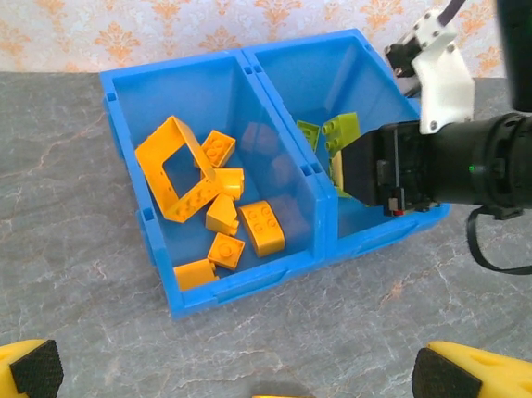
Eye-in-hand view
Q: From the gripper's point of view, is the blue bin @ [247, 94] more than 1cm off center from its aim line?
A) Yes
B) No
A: A
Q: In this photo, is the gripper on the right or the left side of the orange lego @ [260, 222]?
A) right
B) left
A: B
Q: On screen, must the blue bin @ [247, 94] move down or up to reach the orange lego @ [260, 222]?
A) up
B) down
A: B
